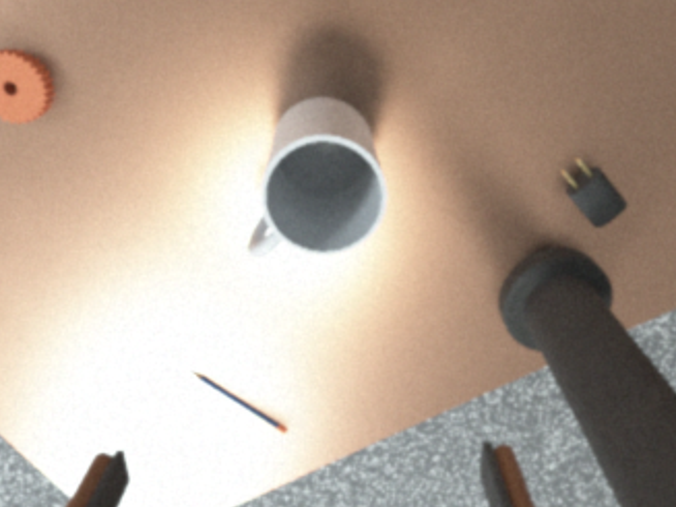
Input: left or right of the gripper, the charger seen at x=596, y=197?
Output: right
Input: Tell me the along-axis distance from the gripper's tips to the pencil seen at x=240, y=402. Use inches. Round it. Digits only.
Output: 14
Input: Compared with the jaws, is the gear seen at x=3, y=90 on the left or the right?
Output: left
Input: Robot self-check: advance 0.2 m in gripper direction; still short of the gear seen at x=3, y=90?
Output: yes
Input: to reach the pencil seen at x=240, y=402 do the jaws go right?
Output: no
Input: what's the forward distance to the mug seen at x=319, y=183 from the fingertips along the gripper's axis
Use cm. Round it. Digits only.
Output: 34
